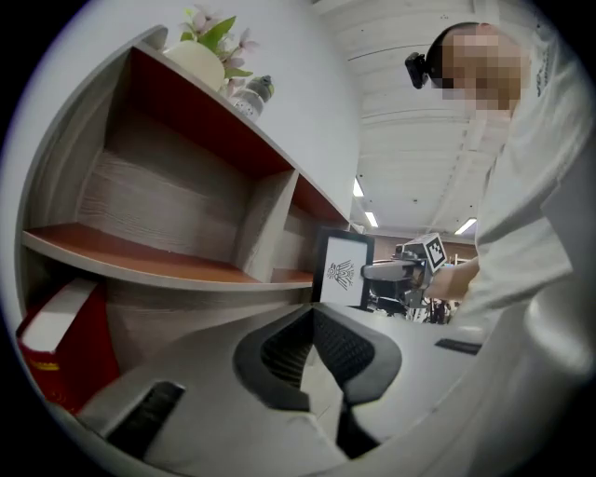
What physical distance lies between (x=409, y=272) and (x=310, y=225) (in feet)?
1.17

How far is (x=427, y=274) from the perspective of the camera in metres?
0.21

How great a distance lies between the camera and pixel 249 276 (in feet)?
0.74

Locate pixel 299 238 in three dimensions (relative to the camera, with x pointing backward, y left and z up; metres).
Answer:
(-0.475, 0.014, -0.005)

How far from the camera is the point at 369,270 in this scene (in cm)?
23.2

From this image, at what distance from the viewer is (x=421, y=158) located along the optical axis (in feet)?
5.23

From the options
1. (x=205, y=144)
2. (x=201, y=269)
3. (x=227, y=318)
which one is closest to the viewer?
(x=201, y=269)

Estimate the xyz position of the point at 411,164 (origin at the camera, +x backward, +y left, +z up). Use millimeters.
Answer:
(-1797, -1740, 1170)

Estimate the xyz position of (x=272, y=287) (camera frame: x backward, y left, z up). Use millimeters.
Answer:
(-218, 50, -83)

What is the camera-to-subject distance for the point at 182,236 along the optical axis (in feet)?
0.67

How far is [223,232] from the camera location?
26.8 cm

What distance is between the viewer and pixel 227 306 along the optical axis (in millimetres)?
282

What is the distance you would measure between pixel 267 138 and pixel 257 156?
5.2 cm

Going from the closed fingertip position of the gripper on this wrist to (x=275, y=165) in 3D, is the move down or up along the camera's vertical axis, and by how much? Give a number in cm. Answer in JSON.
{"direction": "up", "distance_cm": 18.4}

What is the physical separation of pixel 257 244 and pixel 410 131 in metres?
2.22

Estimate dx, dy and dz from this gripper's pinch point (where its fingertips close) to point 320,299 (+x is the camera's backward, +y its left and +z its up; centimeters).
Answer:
(-11.7, -2.2, -5.4)

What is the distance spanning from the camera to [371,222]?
407.5 centimetres

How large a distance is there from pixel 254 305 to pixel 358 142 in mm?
1209

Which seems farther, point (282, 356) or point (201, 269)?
point (201, 269)

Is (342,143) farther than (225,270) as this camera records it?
Yes

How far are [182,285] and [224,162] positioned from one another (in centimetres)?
24.6

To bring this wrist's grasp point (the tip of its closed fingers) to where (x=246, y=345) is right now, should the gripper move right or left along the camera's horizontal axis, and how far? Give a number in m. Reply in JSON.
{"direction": "left", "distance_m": 0.033}

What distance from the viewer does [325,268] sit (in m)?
0.23

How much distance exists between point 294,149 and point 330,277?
387 mm

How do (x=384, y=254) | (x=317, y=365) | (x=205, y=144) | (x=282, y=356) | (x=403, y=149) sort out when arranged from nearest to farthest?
(x=282, y=356) → (x=205, y=144) → (x=317, y=365) → (x=403, y=149) → (x=384, y=254)

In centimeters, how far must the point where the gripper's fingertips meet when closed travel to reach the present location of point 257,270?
14.6

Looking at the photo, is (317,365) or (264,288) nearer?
(264,288)
